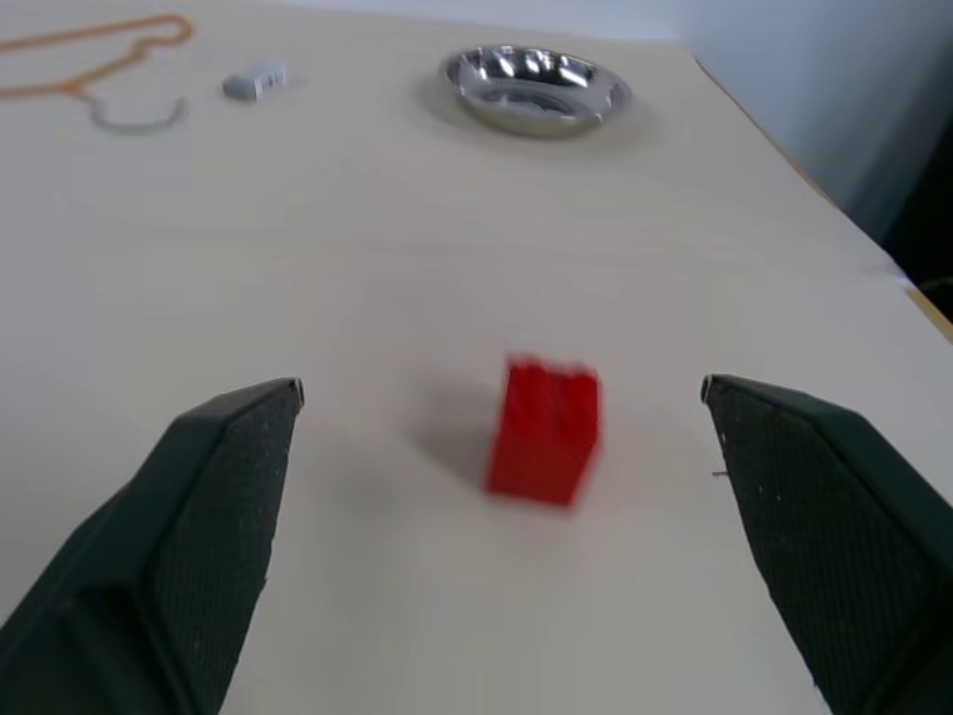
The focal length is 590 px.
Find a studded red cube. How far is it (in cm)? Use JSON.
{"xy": [545, 429], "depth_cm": 18.2}
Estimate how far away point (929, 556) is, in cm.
5.7
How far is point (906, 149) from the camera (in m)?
0.848
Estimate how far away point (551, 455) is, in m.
0.185
